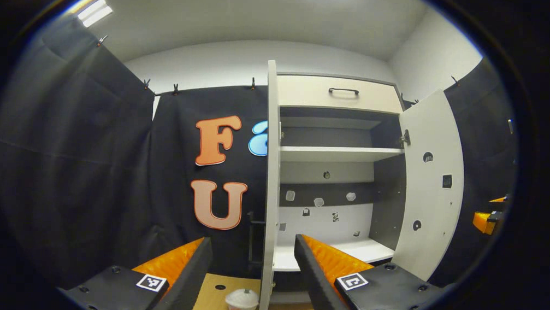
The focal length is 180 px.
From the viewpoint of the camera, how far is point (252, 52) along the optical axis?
1716mm

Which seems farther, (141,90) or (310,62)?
(310,62)

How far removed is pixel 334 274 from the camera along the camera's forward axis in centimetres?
8.1

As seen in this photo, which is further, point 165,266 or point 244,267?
point 244,267

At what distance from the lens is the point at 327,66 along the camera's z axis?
5.944 ft

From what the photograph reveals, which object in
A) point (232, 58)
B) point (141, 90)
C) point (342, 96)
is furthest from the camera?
point (232, 58)

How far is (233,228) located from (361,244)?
2.318 ft

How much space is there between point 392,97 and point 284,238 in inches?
32.08

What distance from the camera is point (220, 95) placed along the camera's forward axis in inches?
39.88

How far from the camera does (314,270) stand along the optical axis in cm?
8.8

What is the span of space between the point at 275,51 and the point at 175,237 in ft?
7.46

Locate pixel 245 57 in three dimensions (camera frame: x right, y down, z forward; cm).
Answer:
(-29.7, -127.0, 169.9)

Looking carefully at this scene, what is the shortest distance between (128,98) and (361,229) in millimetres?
1454

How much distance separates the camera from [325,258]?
0.336ft

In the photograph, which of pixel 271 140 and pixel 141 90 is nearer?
pixel 271 140

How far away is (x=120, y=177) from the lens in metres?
0.60

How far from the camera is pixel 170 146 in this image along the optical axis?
92.0cm

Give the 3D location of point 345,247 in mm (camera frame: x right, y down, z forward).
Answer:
(317, 439, 609)

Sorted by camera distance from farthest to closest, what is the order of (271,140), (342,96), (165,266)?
(342,96) > (271,140) > (165,266)

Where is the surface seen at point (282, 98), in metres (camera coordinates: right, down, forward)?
(0.027, -0.213, 0.552)

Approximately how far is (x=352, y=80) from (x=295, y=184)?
0.53m

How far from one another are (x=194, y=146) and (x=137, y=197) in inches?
19.04

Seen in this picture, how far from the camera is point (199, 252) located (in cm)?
10.8
